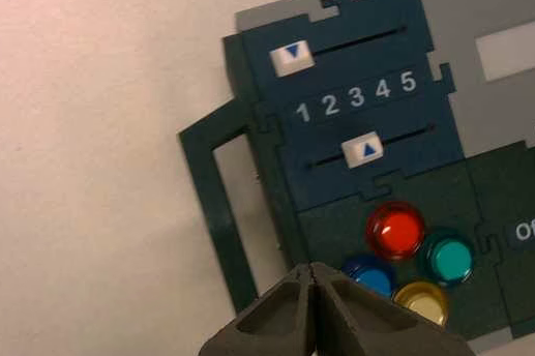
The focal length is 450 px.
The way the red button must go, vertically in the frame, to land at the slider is up.
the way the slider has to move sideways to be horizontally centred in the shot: left.
